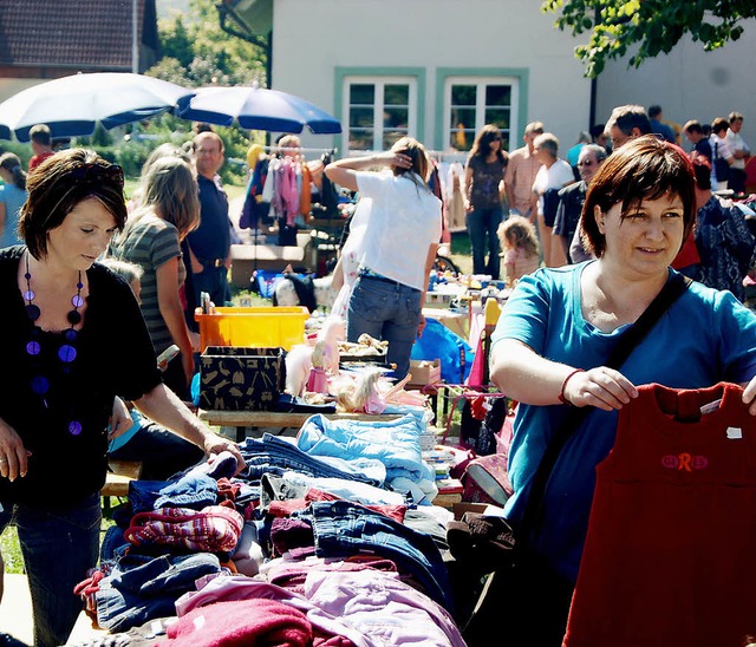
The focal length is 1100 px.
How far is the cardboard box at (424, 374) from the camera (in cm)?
675.0
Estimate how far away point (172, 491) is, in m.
3.281
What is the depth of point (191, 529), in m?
3.012
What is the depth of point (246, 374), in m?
4.961
